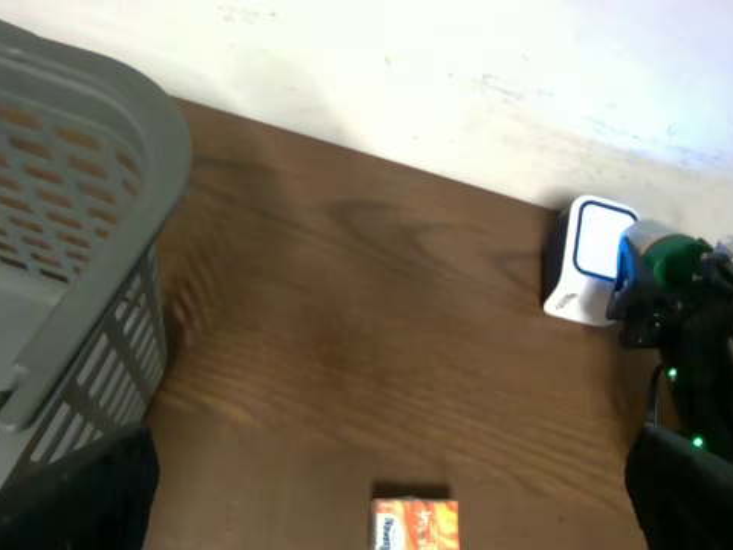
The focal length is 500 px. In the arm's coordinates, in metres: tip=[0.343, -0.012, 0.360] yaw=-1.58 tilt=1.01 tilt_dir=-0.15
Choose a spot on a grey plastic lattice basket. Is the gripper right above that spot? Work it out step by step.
Grey plastic lattice basket: pixel (43, 153)
Where the gripper would land: (281, 541)
Gap right in the picture ≈ -0.184 m
Gap up in the picture ≈ 0.205 m
Picture right, in the arm's axes = (cos(yaw), sin(yaw)) = (cos(-1.58), sin(-1.58)) = (-0.009, -1.000)
Picture up, in the arm's axes = (-sin(yaw), cos(yaw)) = (1.000, -0.009)
Move = gap right × picture right + gap up × picture up = -0.184 × (-0.009, -1.000) + 0.205 × (1.000, -0.009) = (0.207, 0.182) m
Target = tip + move = (0.343, -0.012) + (0.207, 0.182) = (0.550, 0.170) m
Distance to move = √(0.207² + 0.182²) = 0.276 m
Lined up (within 0.02 m)? 0.276 ≥ 0.02, so no
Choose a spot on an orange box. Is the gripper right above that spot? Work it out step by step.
Orange box: pixel (417, 524)
Where the gripper would land: (281, 541)
Gap right in the picture ≈ 0.107 m
Gap up in the picture ≈ 0.013 m
Picture right, in the arm's axes = (cos(yaw), sin(yaw)) = (cos(-1.58), sin(-1.58)) = (-0.009, -1.000)
Picture up, in the arm's axes = (-sin(yaw), cos(yaw)) = (1.000, -0.009)
Move = gap right × picture right + gap up × picture up = 0.107 × (-0.009, -1.000) + 0.013 × (1.000, -0.009) = (0.012, -0.107) m
Target = tip + move = (0.343, -0.012) + (0.012, -0.107) = (0.355, -0.119) m
Distance to move = √(0.012² + (-0.107)²) = 0.108 m
Lined up (within 0.02 m)? 0.108 ≥ 0.02, so no
